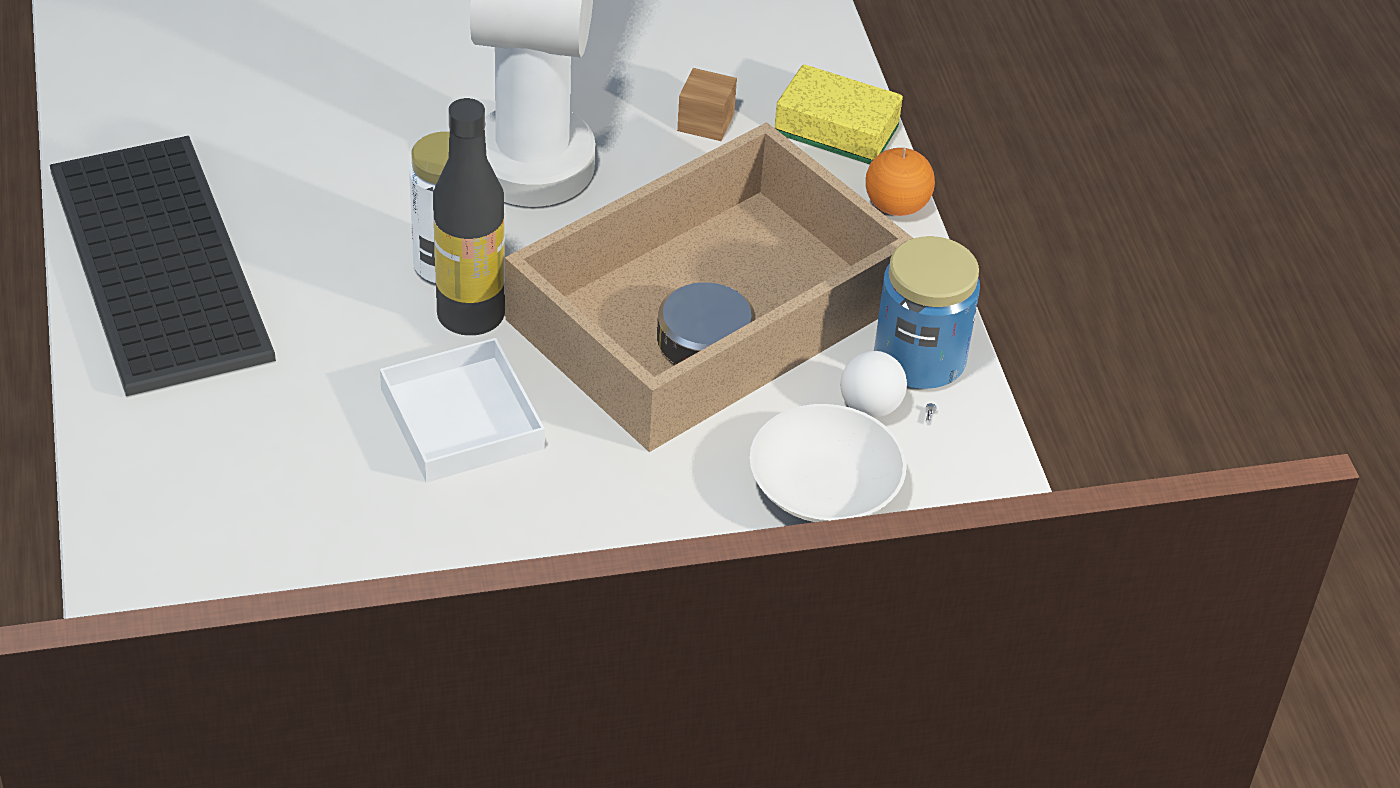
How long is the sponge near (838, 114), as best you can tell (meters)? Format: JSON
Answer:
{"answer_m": 0.11}
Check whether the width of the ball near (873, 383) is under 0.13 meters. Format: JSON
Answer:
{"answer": true}
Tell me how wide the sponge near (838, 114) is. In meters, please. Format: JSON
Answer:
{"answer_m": 0.08}
